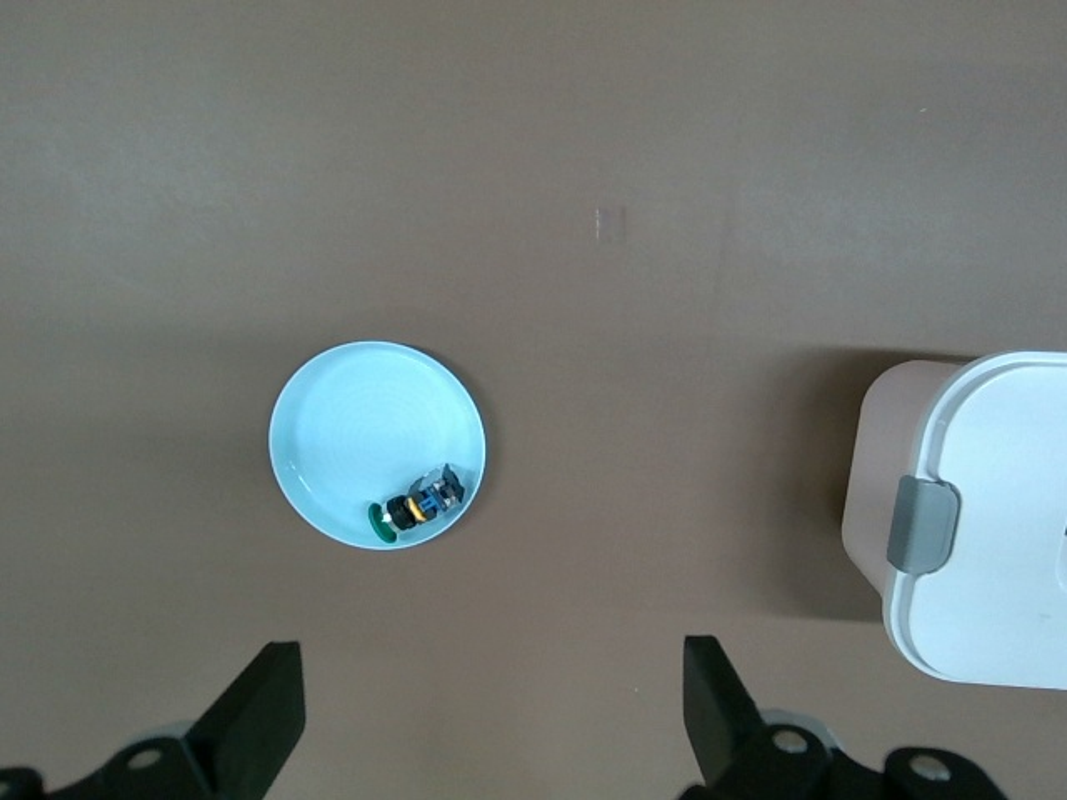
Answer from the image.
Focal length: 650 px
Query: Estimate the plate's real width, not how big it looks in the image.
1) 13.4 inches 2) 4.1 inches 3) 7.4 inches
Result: 3
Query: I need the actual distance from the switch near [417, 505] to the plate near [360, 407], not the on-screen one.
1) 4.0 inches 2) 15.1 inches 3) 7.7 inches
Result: 1
